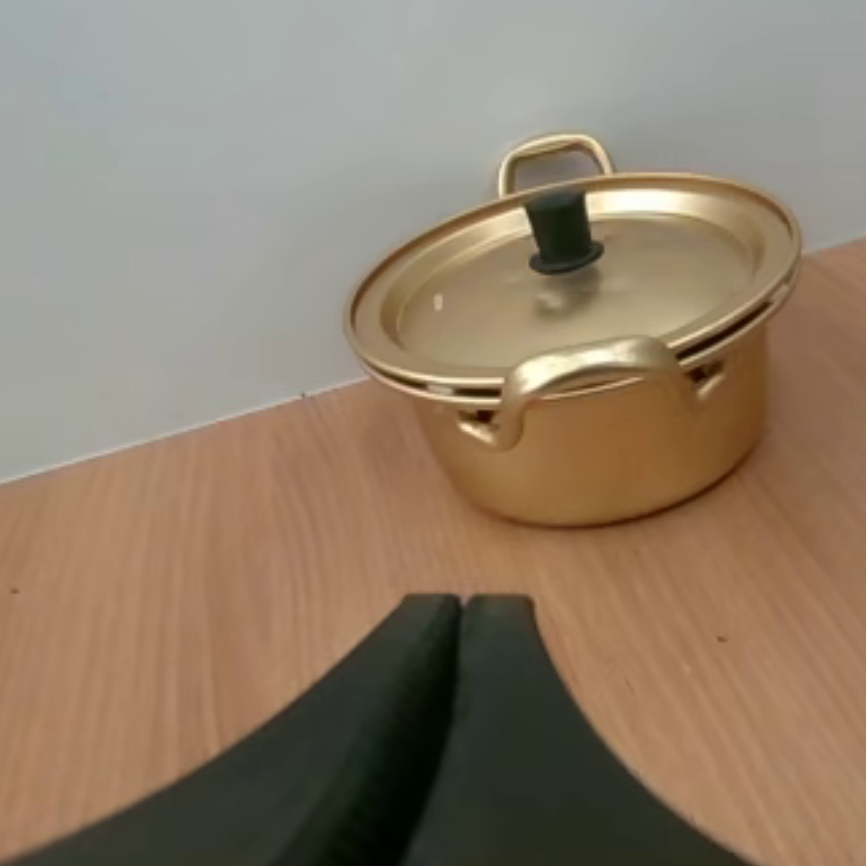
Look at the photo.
- Would rotating the camera to the left push the pot at pixel (575, 308) further from the centre of view?
- Yes
- A puck slides from the pot at pixel (575, 308) horizontally toward the right border of the image. Will it go over the image's central vertical line?
- No
